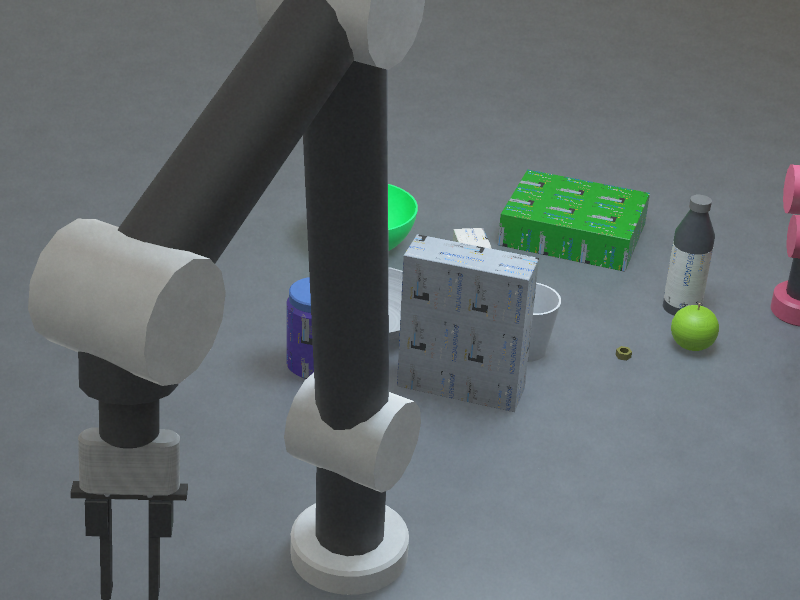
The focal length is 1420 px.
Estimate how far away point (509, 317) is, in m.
1.78
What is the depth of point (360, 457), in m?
1.46
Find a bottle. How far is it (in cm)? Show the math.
Pixel: (690, 257)
Edges: (682, 307), (701, 195)
Size in pixels = sqrt((701 - 682)^2 + (307 - 195)^2) = 114 px
Real size: about 17.0 cm
Distance = focal length * real size / size in pixels = 1420 * 17.0 / 114 = 211.8 cm
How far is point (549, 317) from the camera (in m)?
1.91
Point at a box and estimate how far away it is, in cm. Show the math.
Pixel: (466, 321)
Edges: (400, 315), (530, 330)
Size in pixels = sqrt((530 - 400)^2 + (330 - 315)^2) = 131 px
Real size: about 16.9 cm
Distance = focal length * real size / size in pixels = 1420 * 16.9 / 131 = 183.2 cm
